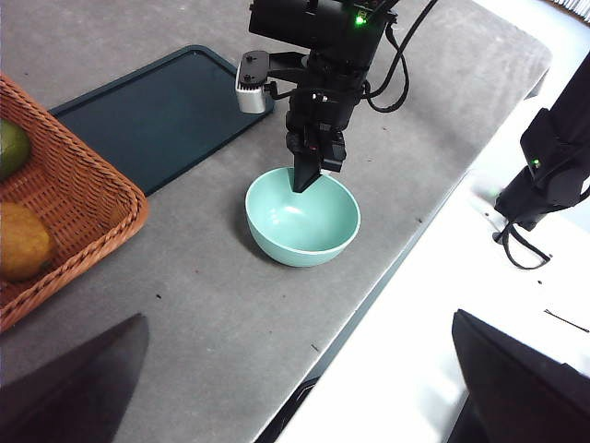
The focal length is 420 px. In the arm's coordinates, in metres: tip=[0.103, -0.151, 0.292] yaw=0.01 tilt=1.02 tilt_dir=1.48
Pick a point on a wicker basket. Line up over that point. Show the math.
Wicker basket: at (84, 208)
Spot straight below the gripper: below the picture
Offset right in the picture ≈ -0.181 m
Offset up in the picture ≈ 0.217 m
Picture right, in the arm's axes = (cos(yaw), sin(yaw)) = (cos(0.01), sin(0.01)) = (1.000, 0.010)
Picture up, in the arm's axes = (-sin(yaw), cos(yaw)) = (-0.010, 1.000)
Move = offset right × picture right + offset up × picture up = -0.181 × (1.000, 0.010) + 0.217 × (-0.010, 1.000) = (-0.183, 0.215) m
Target = tip + move = (0.103, -0.151) + (-0.183, 0.215) = (-0.080, 0.064) m
Length of the move = √((-0.183)² + 0.215²) = 0.282 m
Lined up already (within 0.02 m)? 0.282 ≥ 0.02, so no
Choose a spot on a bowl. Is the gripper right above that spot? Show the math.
Bowl: at (302, 217)
Spot straight below the gripper: below the picture
Offset right in the picture ≈ 0.044 m
Offset up in the picture ≈ 0.247 m
Picture right, in the arm's axes = (cos(yaw), sin(yaw)) = (cos(0.01), sin(0.01)) = (1.000, 0.010)
Picture up, in the arm's axes = (-sin(yaw), cos(yaw)) = (-0.010, 1.000)
Move = offset right × picture right + offset up × picture up = 0.044 × (1.000, 0.010) + 0.247 × (-0.010, 1.000) = (0.042, 0.247) m
Target = tip + move = (0.103, -0.151) + (0.042, 0.247) = (0.145, 0.096) m
Length of the move = √(0.042² + 0.247²) = 0.251 m
Lined up (within 0.02 m)? 0.251 ≥ 0.02, so no
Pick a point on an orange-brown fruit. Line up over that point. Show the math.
Orange-brown fruit: at (21, 242)
Spot straight below the gripper: below the picture
Offset right in the picture ≈ -0.201 m
Offset up in the picture ≈ 0.147 m
Picture right, in the arm's axes = (cos(yaw), sin(yaw)) = (cos(0.01), sin(0.01)) = (1.000, 0.010)
Picture up, in the arm's axes = (-sin(yaw), cos(yaw)) = (-0.010, 1.000)
Move = offset right × picture right + offset up × picture up = -0.201 × (1.000, 0.010) + 0.147 × (-0.010, 1.000) = (-0.202, 0.145) m
Target = tip + move = (0.103, -0.151) + (-0.202, 0.145) = (-0.099, -0.006) m
Length of the move = √((-0.202)² + 0.145²) = 0.249 m
Lined up already (within 0.02 m)? 0.249 ≥ 0.02, so no
